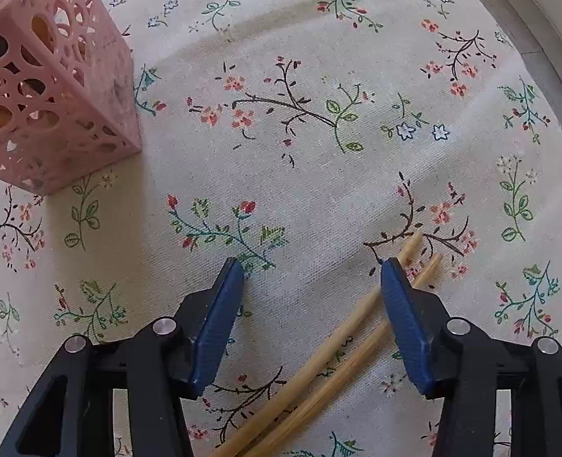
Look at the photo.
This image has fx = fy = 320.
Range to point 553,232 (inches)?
Around 4.9 in.
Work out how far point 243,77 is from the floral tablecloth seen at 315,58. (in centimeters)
Around 3.7 cm.
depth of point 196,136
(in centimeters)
Around 13.4 cm.
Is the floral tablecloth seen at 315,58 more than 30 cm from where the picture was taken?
No.
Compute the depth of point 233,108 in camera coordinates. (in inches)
Around 5.3 in.
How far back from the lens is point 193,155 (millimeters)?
Around 133 mm.
